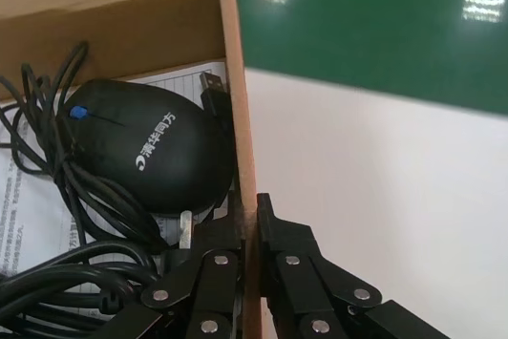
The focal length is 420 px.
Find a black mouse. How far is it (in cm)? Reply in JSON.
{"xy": [152, 144], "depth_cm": 18.5}
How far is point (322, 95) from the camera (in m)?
0.315
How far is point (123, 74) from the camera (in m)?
0.250
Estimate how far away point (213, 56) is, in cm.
24.2
